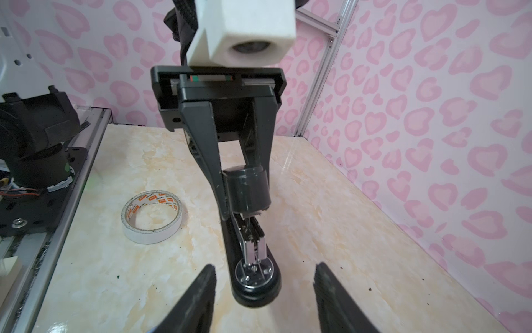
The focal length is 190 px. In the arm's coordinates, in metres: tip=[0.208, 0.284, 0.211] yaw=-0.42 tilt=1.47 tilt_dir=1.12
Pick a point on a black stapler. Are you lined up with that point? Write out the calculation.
Black stapler: pixel (254, 277)
Going straight down, the gripper lands: below the image
Error right in the image: about 0.004 m
Error up in the image: about 0.015 m
Image right, in the arm's axes = (cos(yaw), sin(yaw)) = (cos(-0.42), sin(-0.42)) = (0.913, -0.408)
Image up, in the arm's axes = (-sin(yaw), cos(yaw)) = (0.408, 0.913)
Move = error right * image right + error up * image up = 0.004 * (0.913, -0.408) + 0.015 * (0.408, 0.913) = (0.010, 0.012) m
Target = tip + move = (0.208, 0.284) + (0.010, 0.012) = (0.218, 0.296) m
Length of the move = sqrt(0.010^2 + 0.012^2) = 0.016 m
Lined up (within 0.02 m)? 0.016 < 0.02, so yes
